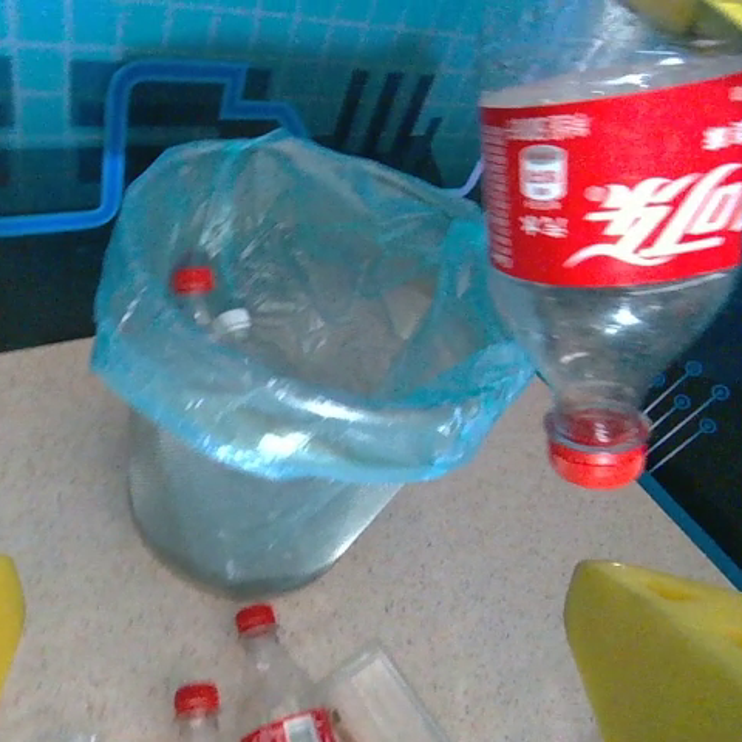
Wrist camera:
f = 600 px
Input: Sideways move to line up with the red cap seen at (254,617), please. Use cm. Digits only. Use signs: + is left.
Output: 2.7
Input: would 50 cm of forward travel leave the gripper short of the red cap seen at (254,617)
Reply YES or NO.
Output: NO.
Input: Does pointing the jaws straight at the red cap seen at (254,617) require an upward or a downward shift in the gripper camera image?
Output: down
